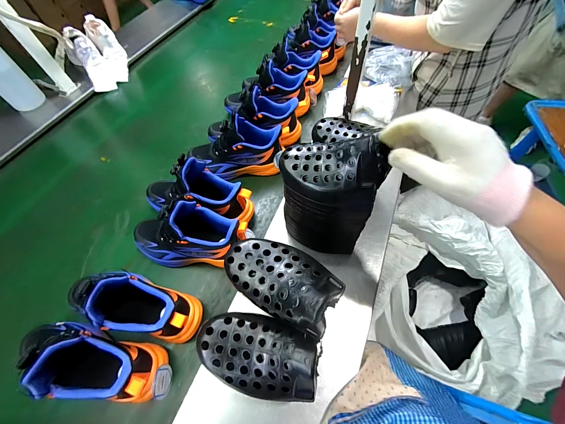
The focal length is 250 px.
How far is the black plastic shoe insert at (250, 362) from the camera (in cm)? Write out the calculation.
Edge pixels: (198, 357), (318, 357)
Physical size ≈ 13.5 cm
Size in the image = 318 - 198 = 120 px
Distance from the camera = focal length × physical size / size in the image = 250 × 13.5 / 120 = 28.1 cm
